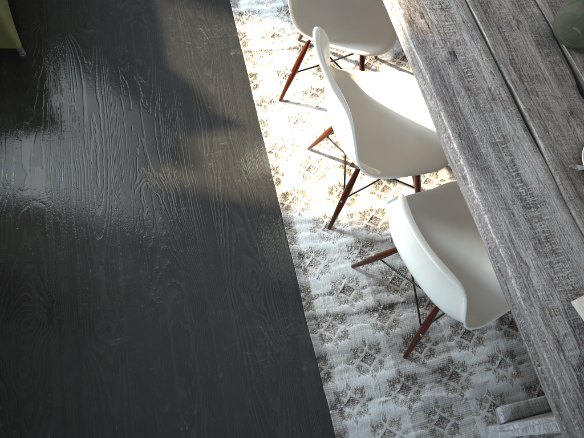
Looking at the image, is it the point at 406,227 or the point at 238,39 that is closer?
the point at 406,227

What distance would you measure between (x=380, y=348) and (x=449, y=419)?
33 centimetres

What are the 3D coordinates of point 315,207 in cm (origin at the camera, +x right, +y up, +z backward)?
(10, 5, -209)

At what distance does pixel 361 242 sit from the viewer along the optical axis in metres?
2.04

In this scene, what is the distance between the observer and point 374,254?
1.84 m

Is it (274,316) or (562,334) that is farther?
(274,316)

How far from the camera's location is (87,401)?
5.62 feet

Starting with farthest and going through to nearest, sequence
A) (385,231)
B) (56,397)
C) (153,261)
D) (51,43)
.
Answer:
(51,43) → (385,231) → (153,261) → (56,397)

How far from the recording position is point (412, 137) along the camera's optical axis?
1794mm

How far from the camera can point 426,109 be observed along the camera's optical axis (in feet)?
6.05

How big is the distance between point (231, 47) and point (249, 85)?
249 millimetres

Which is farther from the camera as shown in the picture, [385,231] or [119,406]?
[385,231]

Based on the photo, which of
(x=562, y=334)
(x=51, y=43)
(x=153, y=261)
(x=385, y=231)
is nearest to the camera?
(x=562, y=334)

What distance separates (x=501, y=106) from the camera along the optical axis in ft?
4.58

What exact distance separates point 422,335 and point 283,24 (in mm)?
1653

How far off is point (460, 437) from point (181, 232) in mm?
1263

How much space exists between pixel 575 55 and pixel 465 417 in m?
1.24

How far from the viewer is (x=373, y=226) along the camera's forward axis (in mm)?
2077

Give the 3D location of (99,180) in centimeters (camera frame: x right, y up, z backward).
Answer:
(-79, 16, -208)

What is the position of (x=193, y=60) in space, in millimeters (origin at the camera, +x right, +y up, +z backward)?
(-464, 750, -2387)

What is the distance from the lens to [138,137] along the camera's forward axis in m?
2.18

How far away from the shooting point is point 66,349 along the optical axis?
5.84 ft

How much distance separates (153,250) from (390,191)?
3.30ft
